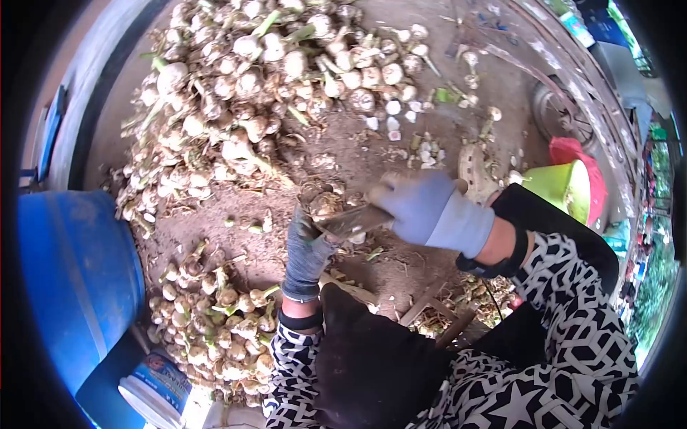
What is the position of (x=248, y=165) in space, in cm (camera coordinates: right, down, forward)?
(-23.7, -10.3, 45.0)

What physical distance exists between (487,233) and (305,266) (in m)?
0.233

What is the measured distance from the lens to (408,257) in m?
0.603

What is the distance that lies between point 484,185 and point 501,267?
38.0 cm

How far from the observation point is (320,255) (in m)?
0.282

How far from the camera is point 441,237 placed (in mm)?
232

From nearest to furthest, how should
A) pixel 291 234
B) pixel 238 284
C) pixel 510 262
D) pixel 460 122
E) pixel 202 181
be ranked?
pixel 510 262 < pixel 291 234 < pixel 202 181 < pixel 238 284 < pixel 460 122

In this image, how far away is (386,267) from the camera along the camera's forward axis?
60.0 centimetres

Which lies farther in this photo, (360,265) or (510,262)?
(360,265)

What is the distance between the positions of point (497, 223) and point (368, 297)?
0.418m

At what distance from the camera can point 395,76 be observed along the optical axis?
1.520 feet

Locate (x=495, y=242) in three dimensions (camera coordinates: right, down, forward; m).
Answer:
(0.159, 0.036, 0.209)

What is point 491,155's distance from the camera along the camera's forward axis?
0.622 metres

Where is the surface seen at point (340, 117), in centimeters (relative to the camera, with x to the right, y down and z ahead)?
(-3.6, -24.3, 53.4)

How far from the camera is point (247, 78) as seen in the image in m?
0.310

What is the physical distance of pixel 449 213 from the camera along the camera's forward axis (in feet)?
0.733

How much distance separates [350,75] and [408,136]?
227mm

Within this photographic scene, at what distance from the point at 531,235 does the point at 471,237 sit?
0.088 m

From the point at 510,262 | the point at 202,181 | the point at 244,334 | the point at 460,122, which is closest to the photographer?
the point at 510,262

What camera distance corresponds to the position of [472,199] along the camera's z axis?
53.7 centimetres

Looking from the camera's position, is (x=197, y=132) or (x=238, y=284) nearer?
(x=197, y=132)

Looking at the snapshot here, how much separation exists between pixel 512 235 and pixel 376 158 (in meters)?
0.408
